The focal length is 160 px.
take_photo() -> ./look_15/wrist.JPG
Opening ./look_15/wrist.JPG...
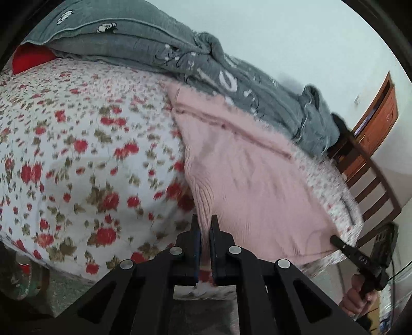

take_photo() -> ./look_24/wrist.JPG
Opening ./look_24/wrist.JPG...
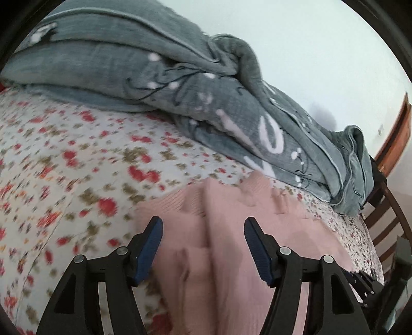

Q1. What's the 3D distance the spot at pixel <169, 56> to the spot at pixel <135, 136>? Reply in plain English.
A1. ~0.150 meters

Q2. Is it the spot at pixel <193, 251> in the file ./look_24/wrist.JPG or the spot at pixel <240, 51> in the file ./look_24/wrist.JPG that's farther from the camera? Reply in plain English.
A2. The spot at pixel <240, 51> in the file ./look_24/wrist.JPG is more distant.

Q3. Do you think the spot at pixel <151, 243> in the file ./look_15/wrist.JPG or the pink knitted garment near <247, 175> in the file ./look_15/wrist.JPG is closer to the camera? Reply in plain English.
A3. The spot at pixel <151, 243> in the file ./look_15/wrist.JPG is closest.

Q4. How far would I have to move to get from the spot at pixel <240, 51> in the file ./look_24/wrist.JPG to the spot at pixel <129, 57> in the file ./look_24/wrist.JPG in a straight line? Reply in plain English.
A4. It's about 0.215 meters.

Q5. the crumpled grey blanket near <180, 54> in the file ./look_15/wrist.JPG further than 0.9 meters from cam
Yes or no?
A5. no

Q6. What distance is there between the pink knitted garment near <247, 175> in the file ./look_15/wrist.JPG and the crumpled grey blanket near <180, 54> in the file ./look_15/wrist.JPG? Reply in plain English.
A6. Somewhere around 0.497 meters.

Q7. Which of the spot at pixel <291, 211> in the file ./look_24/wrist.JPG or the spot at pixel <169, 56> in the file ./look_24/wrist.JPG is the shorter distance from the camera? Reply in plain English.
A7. the spot at pixel <169, 56> in the file ./look_24/wrist.JPG

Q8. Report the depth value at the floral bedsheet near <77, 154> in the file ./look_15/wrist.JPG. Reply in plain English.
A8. Estimated at 0.138 meters.

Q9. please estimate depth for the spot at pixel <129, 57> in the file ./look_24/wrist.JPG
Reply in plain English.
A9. Roughly 0.172 meters from the viewpoint.

